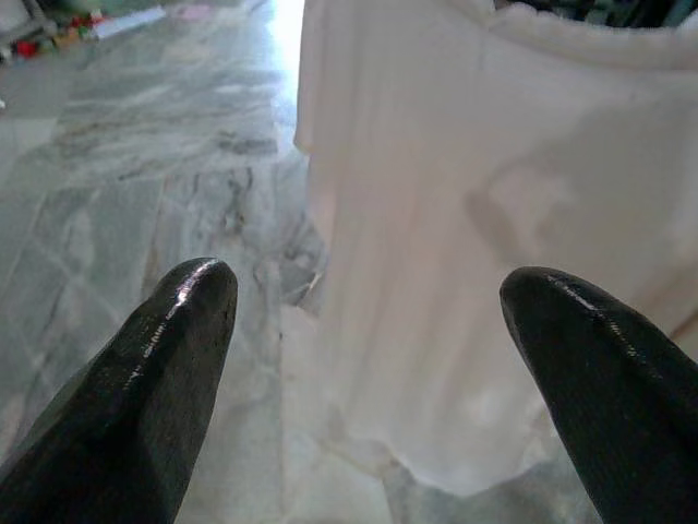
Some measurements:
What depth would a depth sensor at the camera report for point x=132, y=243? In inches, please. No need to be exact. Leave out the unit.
40
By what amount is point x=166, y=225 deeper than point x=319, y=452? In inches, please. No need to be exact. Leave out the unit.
11
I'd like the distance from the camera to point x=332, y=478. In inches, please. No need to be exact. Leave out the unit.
29
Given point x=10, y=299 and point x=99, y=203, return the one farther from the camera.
point x=99, y=203
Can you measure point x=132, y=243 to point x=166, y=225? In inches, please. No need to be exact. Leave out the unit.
3
